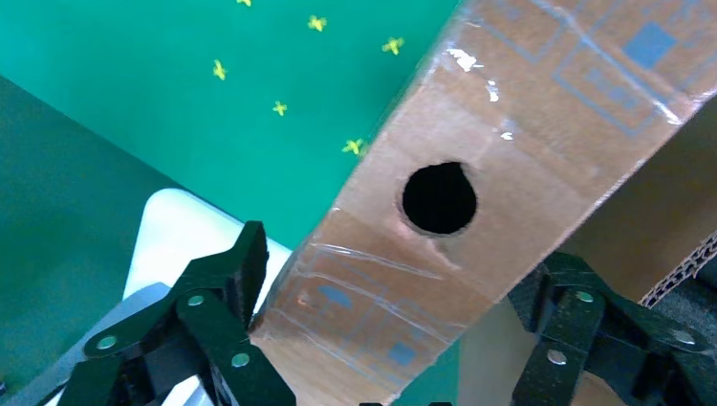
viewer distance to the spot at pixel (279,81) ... 34.4 cm
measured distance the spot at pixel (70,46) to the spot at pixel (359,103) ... 27.2 cm
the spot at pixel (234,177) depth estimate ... 39.2 cm
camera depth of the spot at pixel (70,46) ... 37.6 cm
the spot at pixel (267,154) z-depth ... 37.5 cm
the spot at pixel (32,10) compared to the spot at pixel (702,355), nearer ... the spot at pixel (702,355)
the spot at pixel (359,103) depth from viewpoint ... 33.8 cm
